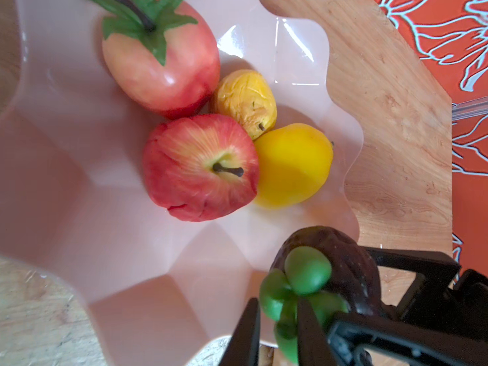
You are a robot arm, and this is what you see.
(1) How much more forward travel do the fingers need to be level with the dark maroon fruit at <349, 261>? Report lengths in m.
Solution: about 0.019 m
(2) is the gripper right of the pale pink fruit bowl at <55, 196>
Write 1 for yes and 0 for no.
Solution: 1
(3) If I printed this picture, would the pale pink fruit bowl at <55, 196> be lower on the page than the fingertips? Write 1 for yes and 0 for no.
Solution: 0
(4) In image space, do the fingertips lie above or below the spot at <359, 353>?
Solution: above
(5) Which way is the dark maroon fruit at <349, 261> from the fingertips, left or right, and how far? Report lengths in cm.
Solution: right 3.7 cm
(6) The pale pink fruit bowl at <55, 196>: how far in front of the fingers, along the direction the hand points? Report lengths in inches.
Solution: about 1.1 in
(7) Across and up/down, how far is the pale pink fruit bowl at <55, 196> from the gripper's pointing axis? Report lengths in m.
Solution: left 0.103 m, up 0.035 m
